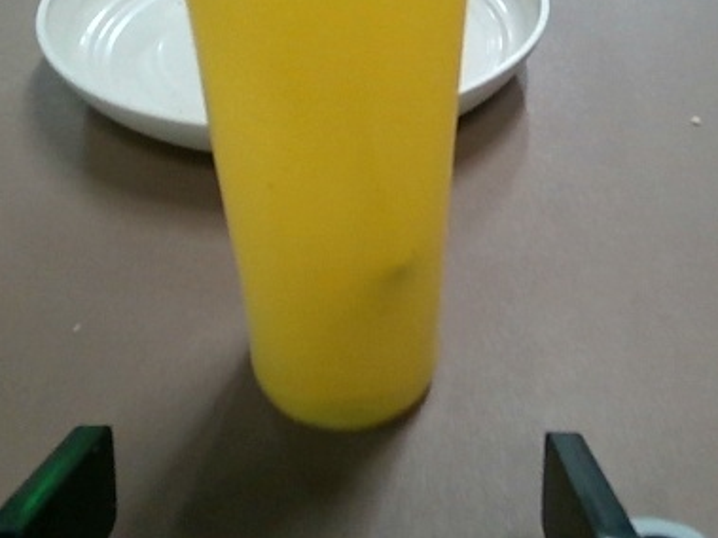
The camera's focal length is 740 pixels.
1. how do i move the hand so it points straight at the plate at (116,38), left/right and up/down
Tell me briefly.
Approximately 9.4 centimeters to the left and 10.0 centimeters up.
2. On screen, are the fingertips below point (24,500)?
No.
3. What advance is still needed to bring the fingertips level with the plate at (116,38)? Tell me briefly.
Still 14.0 centimeters.
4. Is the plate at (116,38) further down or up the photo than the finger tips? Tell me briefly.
In the photo, the plate at (116,38) appears further up.
